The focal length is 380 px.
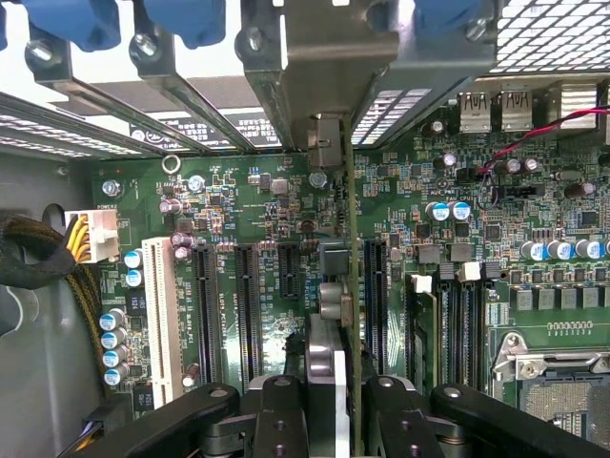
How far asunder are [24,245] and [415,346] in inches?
6.66

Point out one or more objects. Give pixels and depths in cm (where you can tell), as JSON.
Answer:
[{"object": "gpu", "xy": [345, 249]}, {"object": "motherboard", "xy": [249, 204], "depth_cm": 18.0}]

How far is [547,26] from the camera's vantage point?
9.9cm

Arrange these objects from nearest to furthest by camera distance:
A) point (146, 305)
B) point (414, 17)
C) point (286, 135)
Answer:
point (414, 17) → point (286, 135) → point (146, 305)

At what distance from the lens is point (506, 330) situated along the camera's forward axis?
0.182 meters

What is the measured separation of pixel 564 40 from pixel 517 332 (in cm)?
13.1

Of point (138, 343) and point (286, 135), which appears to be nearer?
point (286, 135)

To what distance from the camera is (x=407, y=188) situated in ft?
0.585

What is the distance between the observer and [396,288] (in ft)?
0.596

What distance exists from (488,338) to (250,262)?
0.122 meters

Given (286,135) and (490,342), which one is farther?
(490,342)

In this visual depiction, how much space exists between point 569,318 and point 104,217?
0.226 m

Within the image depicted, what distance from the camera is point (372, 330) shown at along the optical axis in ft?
0.586

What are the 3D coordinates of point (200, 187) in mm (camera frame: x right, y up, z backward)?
(-50, 22, -180)

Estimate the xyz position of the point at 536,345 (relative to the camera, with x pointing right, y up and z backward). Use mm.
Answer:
(114, -55, -183)

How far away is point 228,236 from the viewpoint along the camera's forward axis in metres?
0.182

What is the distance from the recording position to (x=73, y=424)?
0.559ft

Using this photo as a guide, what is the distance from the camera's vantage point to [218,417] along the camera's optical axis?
0.092m
